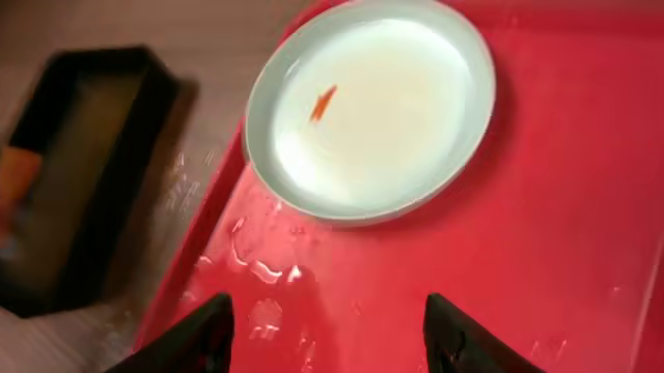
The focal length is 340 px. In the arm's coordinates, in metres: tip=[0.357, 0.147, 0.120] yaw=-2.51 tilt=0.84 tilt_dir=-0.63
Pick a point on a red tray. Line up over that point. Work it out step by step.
Red tray: at (533, 244)
Where the gripper would land: (397, 310)
Offset right in the picture ≈ 0.082 m
Offset up in the picture ≈ 0.036 m
Picture right, in the arm's axes = (cos(yaw), sin(yaw)) = (cos(-2.51), sin(-2.51)) = (-0.807, -0.590)
Picture up, in the arm's axes = (-sin(yaw), cos(yaw)) = (0.590, -0.807)
Move = offset right × picture right + offset up × picture up = 0.082 × (-0.807, -0.590) + 0.036 × (0.590, -0.807) = (-0.045, -0.077) m
Goal = tip + move = (0.357, 0.147) + (-0.045, -0.077) = (0.312, 0.070) m
Length of the move = √((-0.045)² + (-0.077)²) = 0.089 m
Lined up to begin with (within 0.02 m)? 0.089 ≥ 0.02, so no
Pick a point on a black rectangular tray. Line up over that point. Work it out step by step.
Black rectangular tray: at (75, 290)
Where the gripper would land: (397, 310)
Offset right in the picture ≈ -0.269 m
Offset up in the picture ≈ 0.015 m
Picture right, in the arm's axes = (cos(yaw), sin(yaw)) = (cos(-2.51), sin(-2.51)) = (-0.807, -0.590)
Picture up, in the arm's axes = (-sin(yaw), cos(yaw)) = (0.590, -0.807)
Move = offset right × picture right + offset up × picture up = -0.269 × (-0.807, -0.590) + 0.015 × (0.590, -0.807) = (0.226, 0.147) m
Goal = tip + move = (0.357, 0.147) + (0.226, 0.147) = (0.583, 0.294) m
Length of the move = √(0.226² + 0.147²) = 0.270 m
Lined up to begin with (within 0.02 m)? 0.270 ≥ 0.02, so no
